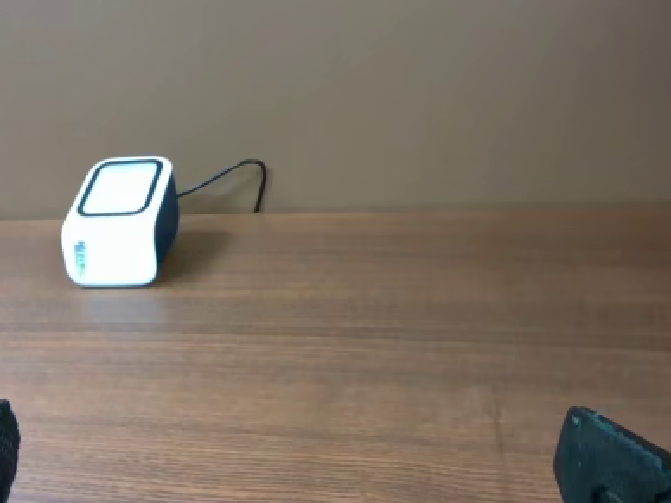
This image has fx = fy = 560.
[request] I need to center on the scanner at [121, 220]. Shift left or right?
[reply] That's left.
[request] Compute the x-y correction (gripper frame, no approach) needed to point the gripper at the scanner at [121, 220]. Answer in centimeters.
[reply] Move the gripper 15.2 centimeters left and 13.5 centimeters down.
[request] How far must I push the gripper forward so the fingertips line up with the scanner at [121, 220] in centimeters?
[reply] 39.2 centimeters ahead.
